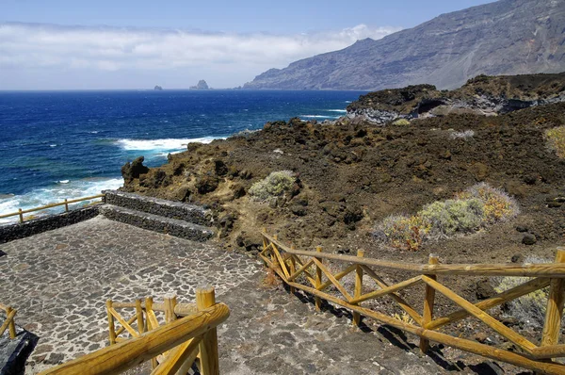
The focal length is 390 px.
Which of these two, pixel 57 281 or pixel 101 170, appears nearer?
pixel 57 281

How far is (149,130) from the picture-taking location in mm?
68312

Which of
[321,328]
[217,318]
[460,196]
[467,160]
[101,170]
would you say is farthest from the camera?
[101,170]

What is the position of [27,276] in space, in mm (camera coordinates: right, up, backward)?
(-7192, -2513, -10938)

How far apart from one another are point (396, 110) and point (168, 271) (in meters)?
41.0

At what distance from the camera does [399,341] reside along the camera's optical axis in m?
6.29

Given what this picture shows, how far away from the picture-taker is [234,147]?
2178 centimetres

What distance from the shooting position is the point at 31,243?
1341 cm

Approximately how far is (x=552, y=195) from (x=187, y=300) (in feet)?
38.6

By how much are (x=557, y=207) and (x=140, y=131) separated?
6560cm

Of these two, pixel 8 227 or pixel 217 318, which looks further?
pixel 8 227

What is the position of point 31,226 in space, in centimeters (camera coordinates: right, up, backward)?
(-916, -143, -1414)

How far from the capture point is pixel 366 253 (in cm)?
1063

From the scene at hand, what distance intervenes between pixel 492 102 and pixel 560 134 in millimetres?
28580

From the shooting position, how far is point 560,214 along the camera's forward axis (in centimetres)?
1114

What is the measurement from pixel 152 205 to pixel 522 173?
46.8ft

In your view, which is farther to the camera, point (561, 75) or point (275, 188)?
point (561, 75)

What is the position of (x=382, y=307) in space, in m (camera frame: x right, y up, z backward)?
(2.04, -2.44, -7.86)

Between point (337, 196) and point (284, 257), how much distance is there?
5.23 metres

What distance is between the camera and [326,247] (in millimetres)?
11422

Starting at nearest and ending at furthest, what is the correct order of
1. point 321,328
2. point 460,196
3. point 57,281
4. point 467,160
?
1. point 321,328
2. point 57,281
3. point 460,196
4. point 467,160

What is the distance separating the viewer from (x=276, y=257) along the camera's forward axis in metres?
9.86

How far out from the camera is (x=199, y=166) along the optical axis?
18875 millimetres
